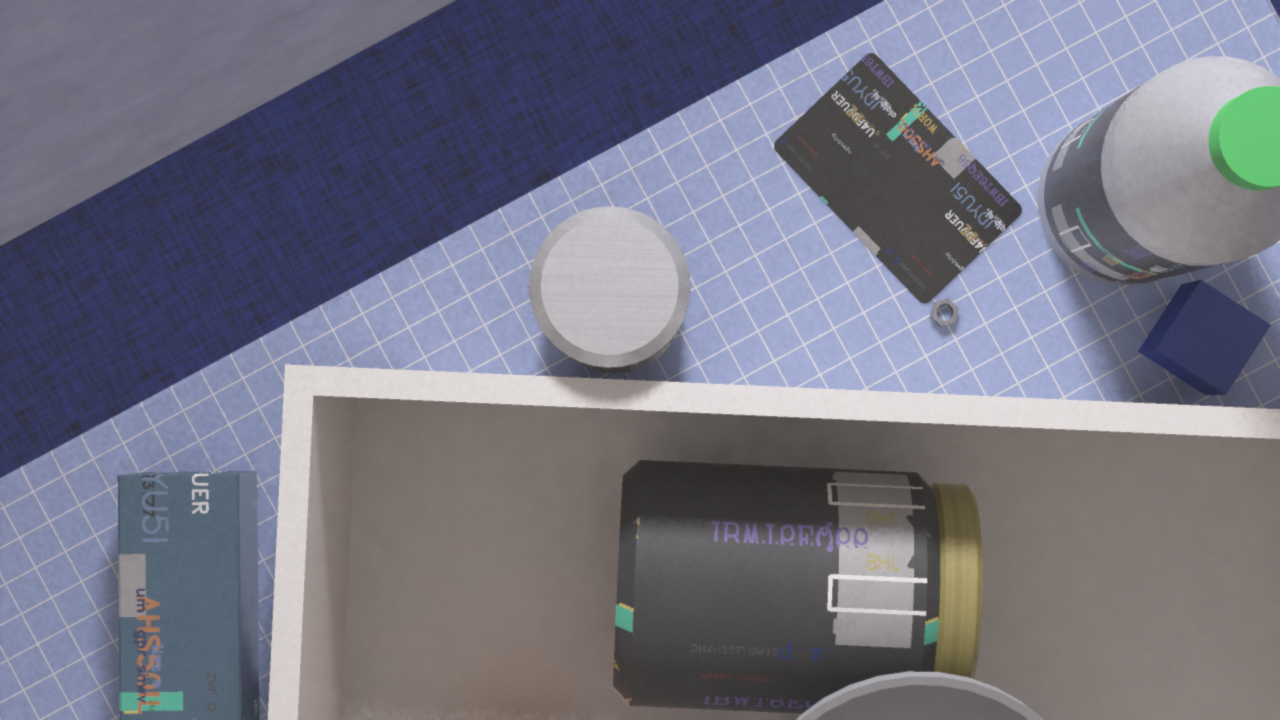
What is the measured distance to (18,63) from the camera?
1312mm

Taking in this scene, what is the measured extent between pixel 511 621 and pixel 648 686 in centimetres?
9.1

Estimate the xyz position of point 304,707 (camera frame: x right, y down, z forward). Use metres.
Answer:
(-0.113, 0.118, 0.770)

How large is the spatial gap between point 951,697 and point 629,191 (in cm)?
23.8

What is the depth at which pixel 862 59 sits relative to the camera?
879 millimetres

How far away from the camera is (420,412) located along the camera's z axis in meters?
0.874

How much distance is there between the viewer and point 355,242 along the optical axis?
175.6 cm

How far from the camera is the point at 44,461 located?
0.876 meters

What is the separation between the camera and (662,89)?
175.8 centimetres

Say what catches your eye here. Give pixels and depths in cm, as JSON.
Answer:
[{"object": "jar", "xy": [789, 583], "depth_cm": 78.4}, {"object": "cube", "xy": [1204, 338], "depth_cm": 84.6}]

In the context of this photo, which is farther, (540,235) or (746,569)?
(540,235)

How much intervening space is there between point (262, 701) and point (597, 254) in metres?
0.248

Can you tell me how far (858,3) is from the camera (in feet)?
5.773

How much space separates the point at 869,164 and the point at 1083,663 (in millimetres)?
208

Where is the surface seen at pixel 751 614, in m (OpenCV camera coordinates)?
(0.038, 0.088, 0.784)

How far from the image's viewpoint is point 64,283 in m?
1.755

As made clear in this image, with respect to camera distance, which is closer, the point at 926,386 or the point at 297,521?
the point at 297,521
